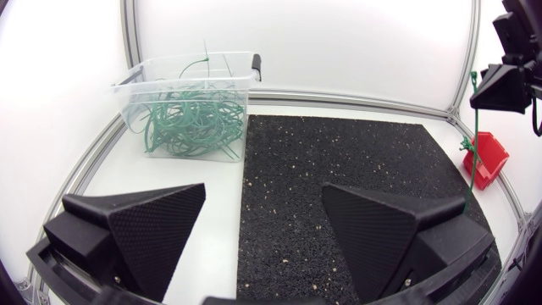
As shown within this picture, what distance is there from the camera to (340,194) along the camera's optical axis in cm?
8.2

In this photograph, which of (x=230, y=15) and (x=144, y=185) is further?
(x=230, y=15)

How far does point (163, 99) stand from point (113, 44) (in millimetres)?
345

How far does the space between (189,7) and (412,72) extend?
78.5 centimetres

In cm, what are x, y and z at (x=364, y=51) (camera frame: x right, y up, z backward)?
(32.2, 27.6, -50.4)

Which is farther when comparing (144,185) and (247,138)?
(247,138)

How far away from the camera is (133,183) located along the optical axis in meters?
0.307

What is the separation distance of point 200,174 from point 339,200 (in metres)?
0.301

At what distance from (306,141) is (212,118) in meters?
0.216

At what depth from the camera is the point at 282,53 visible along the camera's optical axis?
1.707 feet

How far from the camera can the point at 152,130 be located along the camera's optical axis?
0.319 meters

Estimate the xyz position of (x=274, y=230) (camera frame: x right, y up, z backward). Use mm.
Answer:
(16, -130, -247)

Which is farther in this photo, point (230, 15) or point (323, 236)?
point (230, 15)

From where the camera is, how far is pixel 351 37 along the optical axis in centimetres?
48.1

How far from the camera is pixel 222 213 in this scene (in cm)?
27.8

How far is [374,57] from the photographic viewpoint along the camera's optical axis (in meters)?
0.513

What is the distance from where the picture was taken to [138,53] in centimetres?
46.4

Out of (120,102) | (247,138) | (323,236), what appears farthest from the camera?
(247,138)

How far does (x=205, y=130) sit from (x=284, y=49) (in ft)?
1.156

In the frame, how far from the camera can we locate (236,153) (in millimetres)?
358

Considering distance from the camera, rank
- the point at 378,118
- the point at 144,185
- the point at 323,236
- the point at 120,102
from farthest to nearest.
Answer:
the point at 378,118
the point at 144,185
the point at 120,102
the point at 323,236

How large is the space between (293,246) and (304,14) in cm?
54.2

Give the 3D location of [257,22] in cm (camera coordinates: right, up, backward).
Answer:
(-1.7, 32.0, -46.3)
